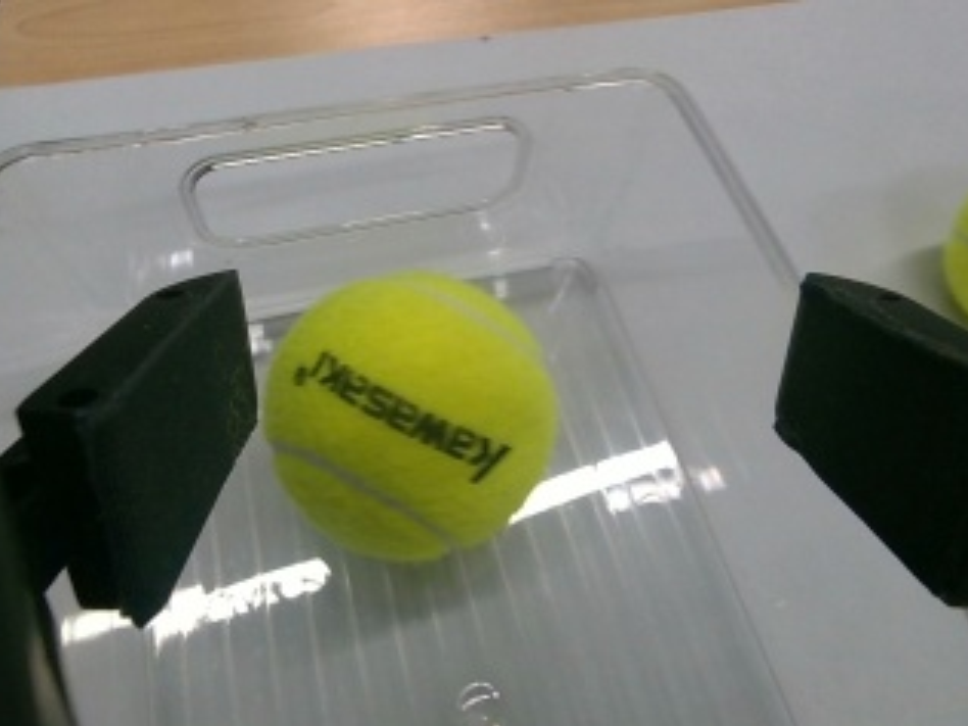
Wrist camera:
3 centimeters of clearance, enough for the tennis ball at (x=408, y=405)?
No.
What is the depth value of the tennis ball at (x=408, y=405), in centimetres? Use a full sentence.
The depth of the tennis ball at (x=408, y=405) is 13.3 centimeters.
